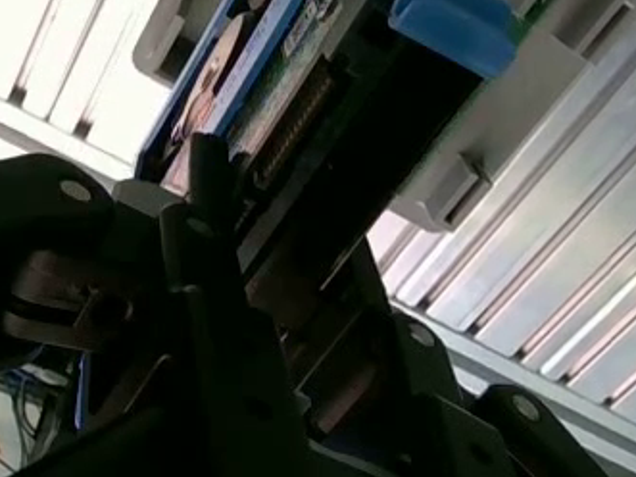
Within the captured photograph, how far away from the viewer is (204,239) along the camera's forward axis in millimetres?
115

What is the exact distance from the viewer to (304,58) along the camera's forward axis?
14.8 cm

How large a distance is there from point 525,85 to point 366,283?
312mm

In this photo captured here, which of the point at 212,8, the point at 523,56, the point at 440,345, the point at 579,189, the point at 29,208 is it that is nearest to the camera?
the point at 29,208

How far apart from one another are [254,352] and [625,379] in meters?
0.499

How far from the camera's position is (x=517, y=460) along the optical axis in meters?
0.122

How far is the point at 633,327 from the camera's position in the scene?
51.5cm

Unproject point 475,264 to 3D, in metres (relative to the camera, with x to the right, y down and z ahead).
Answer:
(0.095, 0.016, 0.485)

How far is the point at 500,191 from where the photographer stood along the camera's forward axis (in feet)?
1.512

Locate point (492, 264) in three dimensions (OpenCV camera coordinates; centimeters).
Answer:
(10.6, 1.6, 48.6)

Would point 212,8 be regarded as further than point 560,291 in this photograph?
No

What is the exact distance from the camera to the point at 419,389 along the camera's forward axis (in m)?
0.114

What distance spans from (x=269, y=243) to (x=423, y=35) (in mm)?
44

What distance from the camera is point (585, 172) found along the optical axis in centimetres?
45.9

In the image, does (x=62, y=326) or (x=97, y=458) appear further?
(x=62, y=326)

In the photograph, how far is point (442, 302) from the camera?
497 millimetres

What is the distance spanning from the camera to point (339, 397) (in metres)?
0.129

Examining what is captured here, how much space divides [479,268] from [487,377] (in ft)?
0.296

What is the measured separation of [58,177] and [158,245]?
1.8 cm

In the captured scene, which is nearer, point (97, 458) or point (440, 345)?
point (97, 458)

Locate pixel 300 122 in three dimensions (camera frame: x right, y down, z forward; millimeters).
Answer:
(-3, -21, 138)

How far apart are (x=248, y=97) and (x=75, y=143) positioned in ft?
0.915

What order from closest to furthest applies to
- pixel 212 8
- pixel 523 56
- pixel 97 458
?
pixel 97 458
pixel 212 8
pixel 523 56
